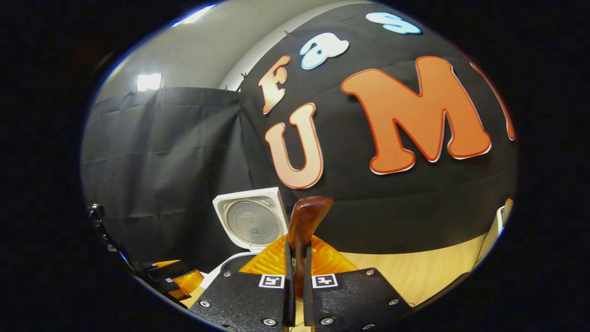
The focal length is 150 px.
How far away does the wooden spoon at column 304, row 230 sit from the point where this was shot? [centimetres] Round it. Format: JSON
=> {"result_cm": 10}
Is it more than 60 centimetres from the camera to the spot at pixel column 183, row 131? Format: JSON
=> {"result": true}
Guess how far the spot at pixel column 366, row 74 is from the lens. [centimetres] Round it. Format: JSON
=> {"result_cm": 33}
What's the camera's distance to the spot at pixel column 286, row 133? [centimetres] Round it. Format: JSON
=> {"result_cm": 65}
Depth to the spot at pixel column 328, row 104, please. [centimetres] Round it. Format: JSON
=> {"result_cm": 46}
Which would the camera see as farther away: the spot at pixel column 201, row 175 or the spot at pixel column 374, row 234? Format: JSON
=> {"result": "spot at pixel column 201, row 175"}
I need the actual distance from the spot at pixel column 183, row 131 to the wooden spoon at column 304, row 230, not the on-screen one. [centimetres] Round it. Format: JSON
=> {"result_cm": 107}
